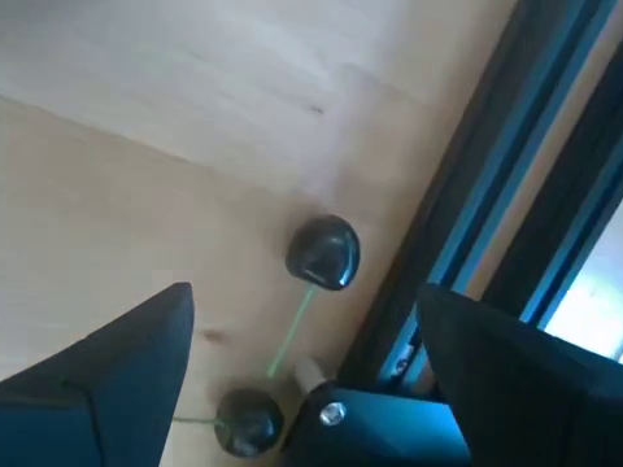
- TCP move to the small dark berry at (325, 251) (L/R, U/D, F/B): 5mm right, 3mm up and 29mm forward
